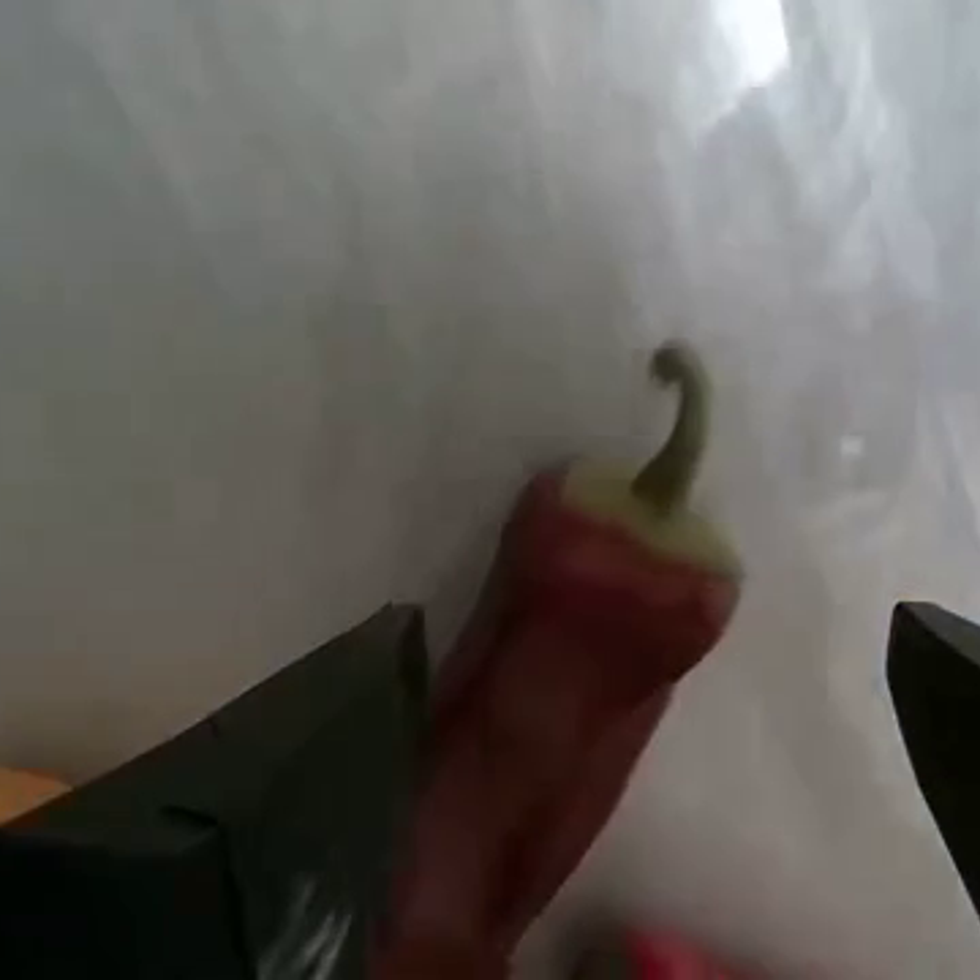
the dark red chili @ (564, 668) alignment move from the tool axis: left: 1.3 cm, down: 0.6 cm
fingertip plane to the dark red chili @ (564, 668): 0.6 cm
